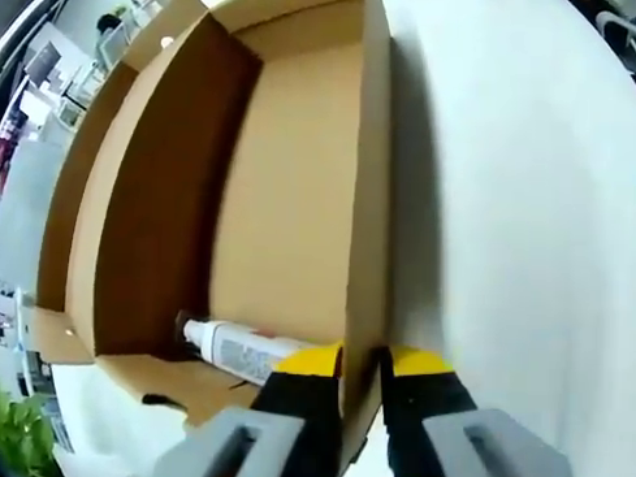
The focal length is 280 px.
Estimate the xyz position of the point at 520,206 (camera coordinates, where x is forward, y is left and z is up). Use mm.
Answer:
(136, -125, 20)

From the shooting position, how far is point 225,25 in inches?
7.63

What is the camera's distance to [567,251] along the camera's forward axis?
11.8 centimetres

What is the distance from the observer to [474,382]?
0.124 meters

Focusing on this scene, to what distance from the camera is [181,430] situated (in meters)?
0.185

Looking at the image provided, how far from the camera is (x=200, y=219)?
21.3cm

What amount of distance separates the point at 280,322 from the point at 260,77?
23.0 centimetres

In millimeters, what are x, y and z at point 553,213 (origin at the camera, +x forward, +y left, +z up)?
(126, -148, 14)

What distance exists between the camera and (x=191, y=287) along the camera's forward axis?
7.94 inches

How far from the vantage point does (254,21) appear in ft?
0.628

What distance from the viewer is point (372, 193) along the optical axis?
0.349 ft

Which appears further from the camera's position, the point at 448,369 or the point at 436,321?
the point at 436,321

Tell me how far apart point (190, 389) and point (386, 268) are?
121mm

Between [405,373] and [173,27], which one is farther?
[173,27]

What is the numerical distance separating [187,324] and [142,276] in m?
0.047

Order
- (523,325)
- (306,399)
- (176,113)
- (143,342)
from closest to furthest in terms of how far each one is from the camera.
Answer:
(306,399), (523,325), (143,342), (176,113)

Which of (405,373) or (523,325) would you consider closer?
(405,373)

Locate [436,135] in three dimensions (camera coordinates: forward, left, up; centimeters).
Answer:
(16.7, -8.0, 7.1)

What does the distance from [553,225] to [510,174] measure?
45mm

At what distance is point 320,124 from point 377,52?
7.7cm

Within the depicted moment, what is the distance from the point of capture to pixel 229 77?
0.734ft

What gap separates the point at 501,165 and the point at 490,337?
0.110m

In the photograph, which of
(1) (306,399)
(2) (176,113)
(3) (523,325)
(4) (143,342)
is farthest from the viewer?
(2) (176,113)
